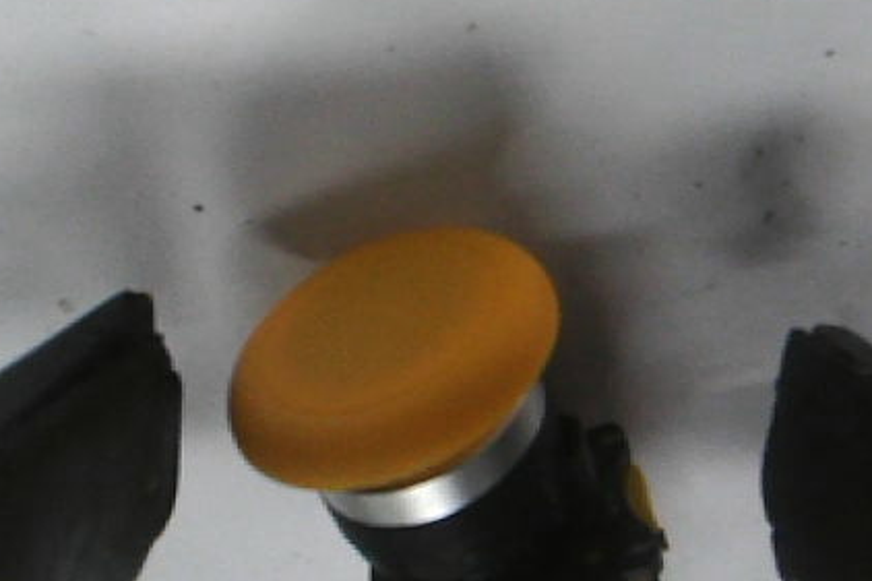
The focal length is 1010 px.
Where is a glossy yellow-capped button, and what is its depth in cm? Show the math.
Pixel: (406, 350)
Edges: (250, 458), (539, 265)
Apparent span = √((539 − 250)² + (458 − 265)²) = 348 px
True span ≈ 3.7 cm
Depth = focal length × true span / apparent span = 1010 × 3.7 / 348 = 10.7 cm
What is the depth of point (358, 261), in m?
0.124
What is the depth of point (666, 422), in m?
0.144
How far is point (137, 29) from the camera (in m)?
0.118
